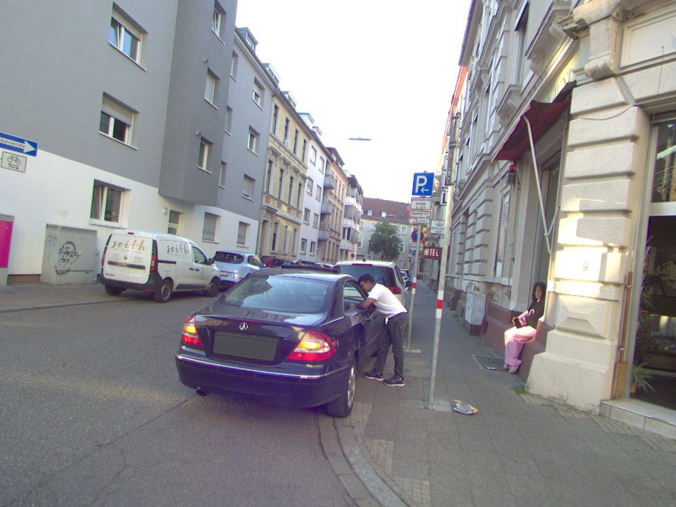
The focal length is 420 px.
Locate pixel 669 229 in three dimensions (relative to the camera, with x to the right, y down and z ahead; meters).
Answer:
(6.70, -0.46, 8.88)

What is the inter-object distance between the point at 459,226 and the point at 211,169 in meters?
12.0

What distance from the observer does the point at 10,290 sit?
369 inches

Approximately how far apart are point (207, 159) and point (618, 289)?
15988 mm

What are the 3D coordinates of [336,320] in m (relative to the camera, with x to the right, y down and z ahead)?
(-0.02, 0.65, 4.14)

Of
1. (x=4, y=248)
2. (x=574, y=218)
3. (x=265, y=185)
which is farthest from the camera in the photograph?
(x=265, y=185)

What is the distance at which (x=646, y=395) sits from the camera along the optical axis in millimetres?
5277

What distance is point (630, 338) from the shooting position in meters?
5.14

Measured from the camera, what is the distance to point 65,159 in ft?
37.3

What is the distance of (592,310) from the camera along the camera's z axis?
5.16 metres

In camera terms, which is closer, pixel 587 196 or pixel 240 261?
pixel 587 196

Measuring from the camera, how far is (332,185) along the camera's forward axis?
44.5 meters

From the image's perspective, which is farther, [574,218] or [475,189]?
[475,189]

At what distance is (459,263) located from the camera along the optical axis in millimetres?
17600

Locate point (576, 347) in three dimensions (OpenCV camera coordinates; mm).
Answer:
(2915, 1115, 5270)

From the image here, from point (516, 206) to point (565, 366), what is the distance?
4.38m

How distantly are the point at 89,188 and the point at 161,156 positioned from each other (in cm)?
388

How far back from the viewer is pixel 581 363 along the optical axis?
16.9 ft

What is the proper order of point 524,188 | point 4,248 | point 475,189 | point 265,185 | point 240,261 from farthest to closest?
point 265,185 > point 240,261 > point 475,189 > point 4,248 > point 524,188

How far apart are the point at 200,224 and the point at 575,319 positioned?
16.8 meters

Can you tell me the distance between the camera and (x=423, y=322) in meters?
12.7

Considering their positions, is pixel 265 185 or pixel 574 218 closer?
pixel 574 218

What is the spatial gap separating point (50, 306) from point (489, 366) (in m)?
8.72
